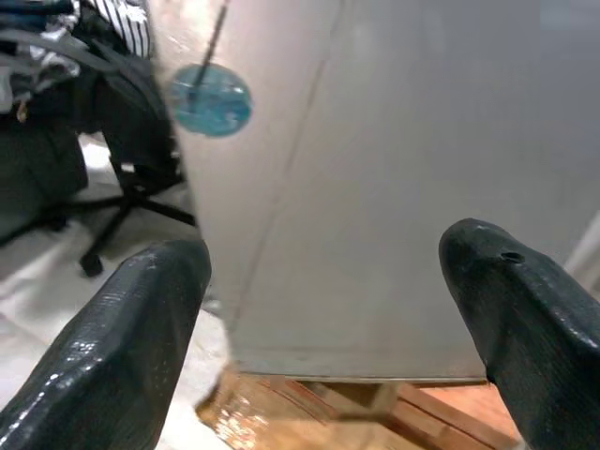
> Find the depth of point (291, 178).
approximately 37.5cm
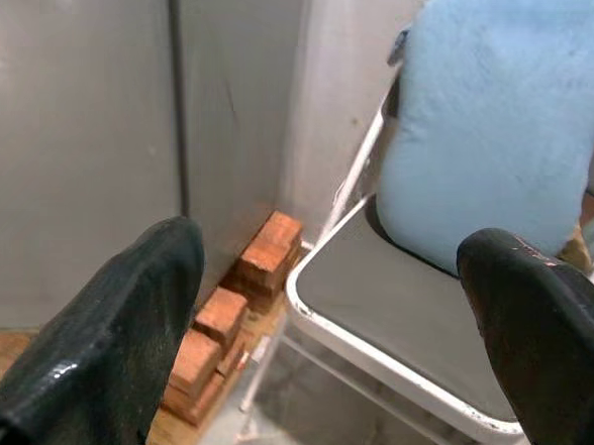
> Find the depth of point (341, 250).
approximately 70.1cm
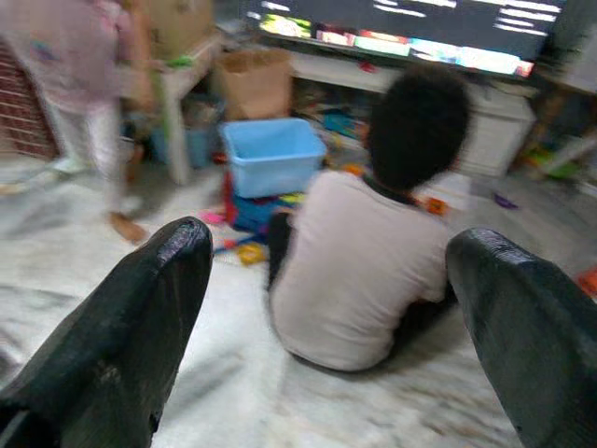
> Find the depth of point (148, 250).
approximately 7.9cm
